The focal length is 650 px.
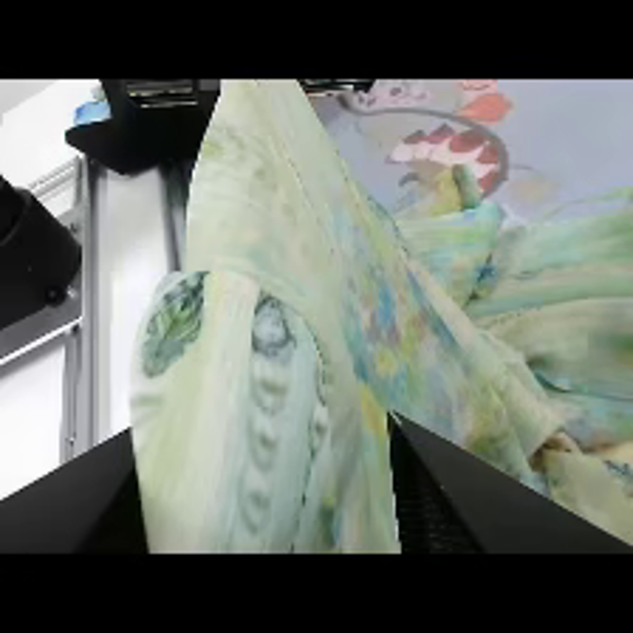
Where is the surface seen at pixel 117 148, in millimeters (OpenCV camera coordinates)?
(-167, -213, 687)

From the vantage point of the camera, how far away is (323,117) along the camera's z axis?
62.9 cm

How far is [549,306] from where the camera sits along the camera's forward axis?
34.6 cm

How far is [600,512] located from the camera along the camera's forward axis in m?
0.287

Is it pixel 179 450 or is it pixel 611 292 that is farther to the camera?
pixel 611 292

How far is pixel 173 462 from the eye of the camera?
0.290 ft

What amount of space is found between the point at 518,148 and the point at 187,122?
341mm

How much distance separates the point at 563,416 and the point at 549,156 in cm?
23.1

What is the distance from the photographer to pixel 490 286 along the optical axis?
1.274ft

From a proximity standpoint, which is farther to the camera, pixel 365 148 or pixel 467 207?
pixel 365 148

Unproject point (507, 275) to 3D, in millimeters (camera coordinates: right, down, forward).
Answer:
(140, -44, 390)

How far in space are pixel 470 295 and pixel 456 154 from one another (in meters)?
0.182

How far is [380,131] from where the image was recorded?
22.73 inches

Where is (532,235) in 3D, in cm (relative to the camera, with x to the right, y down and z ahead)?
(15.8, -6.9, 39.8)

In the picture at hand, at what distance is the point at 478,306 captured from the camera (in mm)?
380

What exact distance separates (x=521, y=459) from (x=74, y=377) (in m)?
0.362

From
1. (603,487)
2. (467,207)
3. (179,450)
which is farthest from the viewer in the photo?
(467,207)

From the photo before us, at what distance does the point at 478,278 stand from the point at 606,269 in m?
0.067

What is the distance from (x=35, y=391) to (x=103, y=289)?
114mm

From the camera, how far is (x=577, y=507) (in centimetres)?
29.4

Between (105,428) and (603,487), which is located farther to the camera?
(105,428)

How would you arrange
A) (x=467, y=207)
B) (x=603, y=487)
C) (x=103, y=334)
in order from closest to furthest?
(x=603, y=487) → (x=467, y=207) → (x=103, y=334)

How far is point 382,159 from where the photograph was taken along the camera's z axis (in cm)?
55.2
